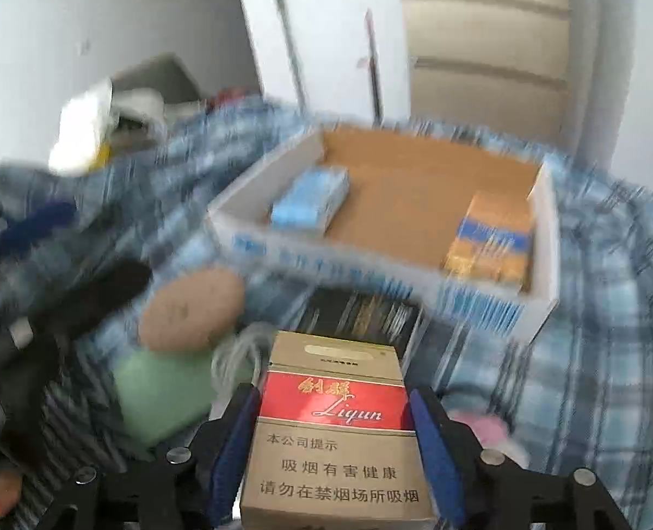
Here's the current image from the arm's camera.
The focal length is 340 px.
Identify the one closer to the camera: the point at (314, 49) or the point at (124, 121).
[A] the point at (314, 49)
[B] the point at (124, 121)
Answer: B
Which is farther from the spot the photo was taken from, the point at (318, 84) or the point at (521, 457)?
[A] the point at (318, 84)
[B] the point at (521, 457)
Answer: A
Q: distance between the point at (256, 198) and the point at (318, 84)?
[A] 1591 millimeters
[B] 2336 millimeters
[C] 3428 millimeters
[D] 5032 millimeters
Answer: A
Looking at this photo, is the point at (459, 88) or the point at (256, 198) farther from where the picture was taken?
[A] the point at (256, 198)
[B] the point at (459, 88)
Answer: B
